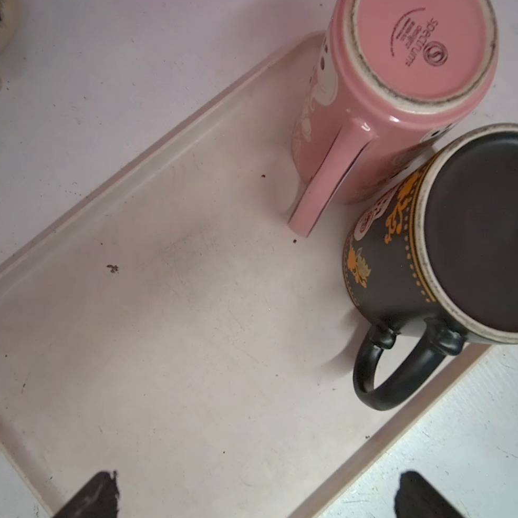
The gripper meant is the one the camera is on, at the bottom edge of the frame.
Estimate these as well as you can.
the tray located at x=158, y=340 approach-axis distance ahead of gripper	16.2 centimetres
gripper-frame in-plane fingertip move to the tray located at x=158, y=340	left 7.1 centimetres and down 6.0 centimetres
